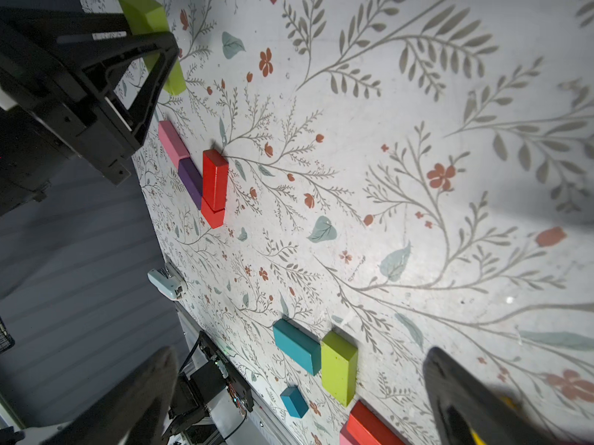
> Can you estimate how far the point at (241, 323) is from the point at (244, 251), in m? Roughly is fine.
0.15 m
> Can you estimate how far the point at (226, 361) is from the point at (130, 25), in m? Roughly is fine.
0.53 m
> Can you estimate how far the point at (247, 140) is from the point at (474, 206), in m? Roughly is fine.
0.19 m
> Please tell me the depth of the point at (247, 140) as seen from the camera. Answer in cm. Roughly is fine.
23 cm
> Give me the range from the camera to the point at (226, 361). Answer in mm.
530 mm
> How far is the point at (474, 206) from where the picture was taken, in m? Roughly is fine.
0.12 m
